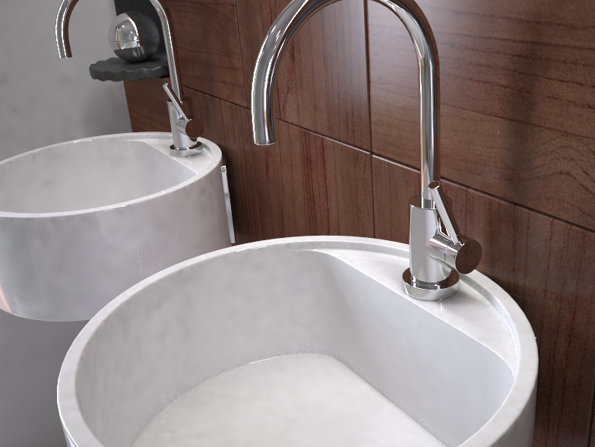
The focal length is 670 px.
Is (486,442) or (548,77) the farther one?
(548,77)

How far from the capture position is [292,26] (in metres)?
0.50

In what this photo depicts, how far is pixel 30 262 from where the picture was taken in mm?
959

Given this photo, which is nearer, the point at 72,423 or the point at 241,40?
the point at 72,423

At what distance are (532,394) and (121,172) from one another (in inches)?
38.9

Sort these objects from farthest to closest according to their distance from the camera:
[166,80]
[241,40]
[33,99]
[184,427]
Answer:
[33,99]
[166,80]
[241,40]
[184,427]

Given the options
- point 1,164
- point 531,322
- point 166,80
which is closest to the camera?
point 531,322

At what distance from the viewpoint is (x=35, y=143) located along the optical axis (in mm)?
1503

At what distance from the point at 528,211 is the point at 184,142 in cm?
70

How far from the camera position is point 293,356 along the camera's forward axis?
844mm

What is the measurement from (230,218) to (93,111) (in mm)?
600

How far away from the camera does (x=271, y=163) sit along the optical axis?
1.02m

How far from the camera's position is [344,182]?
861mm

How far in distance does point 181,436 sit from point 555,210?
0.44m

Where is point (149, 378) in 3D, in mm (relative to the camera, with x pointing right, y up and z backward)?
(-161, -169, -739)

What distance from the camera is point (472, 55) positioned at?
24.2 inches

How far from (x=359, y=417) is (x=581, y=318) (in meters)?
0.26

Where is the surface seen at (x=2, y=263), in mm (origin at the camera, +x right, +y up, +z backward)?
(-426, -58, -982)

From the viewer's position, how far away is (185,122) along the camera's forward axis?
112cm

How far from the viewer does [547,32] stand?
1.76 feet

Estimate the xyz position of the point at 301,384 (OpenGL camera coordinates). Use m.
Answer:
(0.00, -0.19, -0.79)

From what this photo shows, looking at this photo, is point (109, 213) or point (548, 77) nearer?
point (548, 77)

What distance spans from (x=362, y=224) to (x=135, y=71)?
0.68 m
